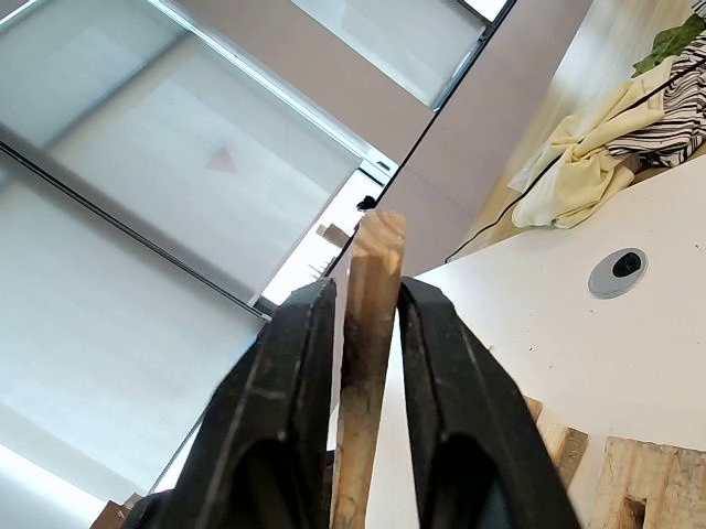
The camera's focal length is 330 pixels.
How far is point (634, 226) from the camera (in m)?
0.34
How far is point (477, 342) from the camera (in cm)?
7.0
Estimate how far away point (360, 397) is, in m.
0.10
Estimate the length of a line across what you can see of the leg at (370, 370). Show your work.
Physical span ≈ 1.3 cm
Edge pixels: (342, 367), (387, 373)
Apparent span = √((387 − 342)² + (373 − 367)²) = 45 px
